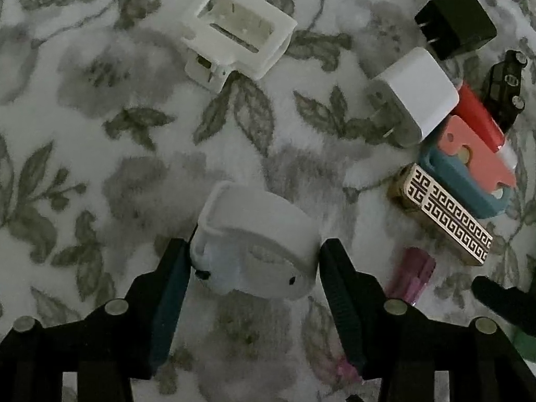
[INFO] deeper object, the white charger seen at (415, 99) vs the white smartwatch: The white charger.
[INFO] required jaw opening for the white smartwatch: 2 inches.
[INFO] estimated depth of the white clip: 7 inches.
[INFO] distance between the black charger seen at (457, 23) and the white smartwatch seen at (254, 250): 8 inches.
